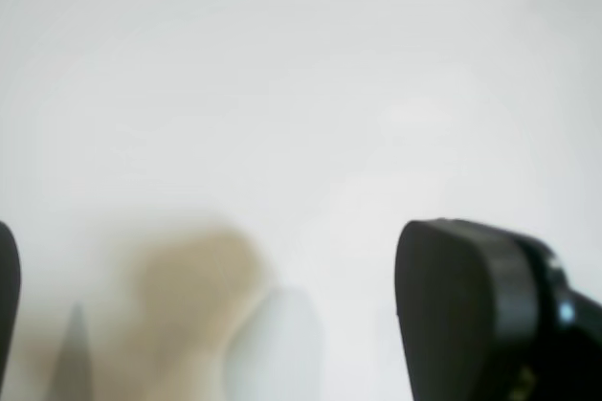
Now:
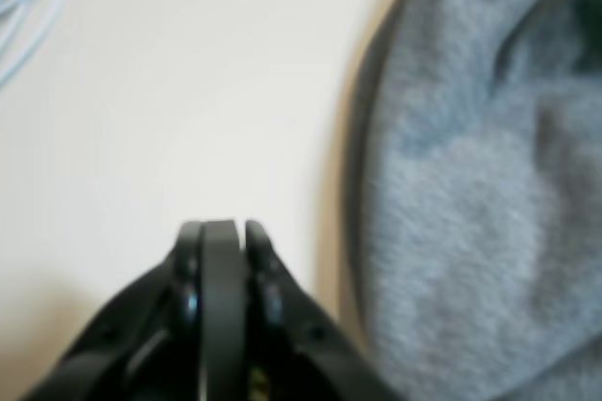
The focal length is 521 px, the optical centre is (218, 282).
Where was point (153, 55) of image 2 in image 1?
out of view
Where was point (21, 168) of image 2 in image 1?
out of view
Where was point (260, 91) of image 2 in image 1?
out of view
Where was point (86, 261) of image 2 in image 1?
out of view
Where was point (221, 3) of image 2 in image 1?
out of view
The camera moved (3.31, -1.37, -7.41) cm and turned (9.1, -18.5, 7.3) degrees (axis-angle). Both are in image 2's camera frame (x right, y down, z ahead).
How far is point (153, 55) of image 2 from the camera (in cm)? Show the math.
Match in image 1: out of view, so can't triangulate
Depth ~ 27.3 cm
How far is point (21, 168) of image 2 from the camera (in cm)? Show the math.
Match in image 1: out of view, so can't triangulate
Depth ~ 28.4 cm
